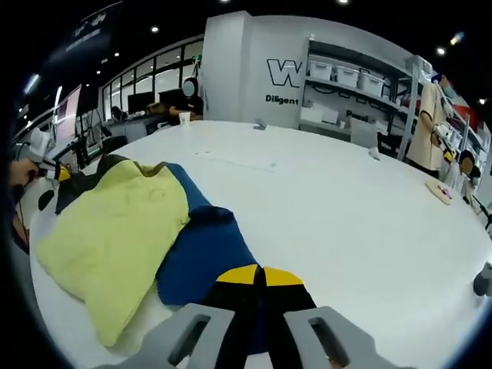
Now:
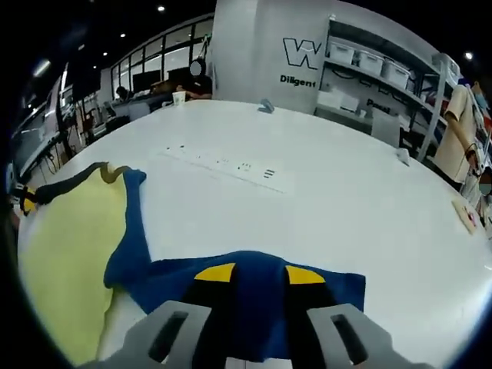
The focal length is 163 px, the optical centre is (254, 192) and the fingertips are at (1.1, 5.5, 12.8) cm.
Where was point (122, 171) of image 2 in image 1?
[164, 165]
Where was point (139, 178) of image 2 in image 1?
[181, 169]
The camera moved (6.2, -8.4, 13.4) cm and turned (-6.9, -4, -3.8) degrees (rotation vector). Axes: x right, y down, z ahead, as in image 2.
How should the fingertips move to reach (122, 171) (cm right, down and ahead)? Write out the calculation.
In image 1: (164, 165)
Lens distortion: too large to triangulate
Depth ≈ 20.2 cm
Right of the camera ≈ -21.8 cm
Down from the camera ≈ -3.6 cm
Offset = (right, down, depth) - fingertips = (-21.8, -3.6, 20.2) - (1.1, 5.5, 12.8) = (-22.9, -9.1, 7.4) cm
Between the fingers? no
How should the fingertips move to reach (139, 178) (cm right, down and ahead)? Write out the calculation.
In image 1: (181, 169)
Lens distortion: too large to triangulate
Depth ≈ 21.1 cm
Right of the camera ≈ -18.3 cm
Down from the camera ≈ -2.2 cm
Offset = (right, down, depth) - fingertips = (-18.3, -2.2, 21.1) - (1.1, 5.5, 12.8) = (-19.4, -7.7, 8.3) cm
Between the fingers? no
